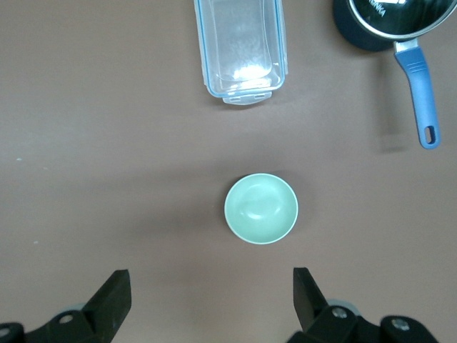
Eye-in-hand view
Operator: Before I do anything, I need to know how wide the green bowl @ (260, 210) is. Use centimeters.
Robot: About 14.0 cm across.
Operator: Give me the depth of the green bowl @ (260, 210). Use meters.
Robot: That's 0.551 m.
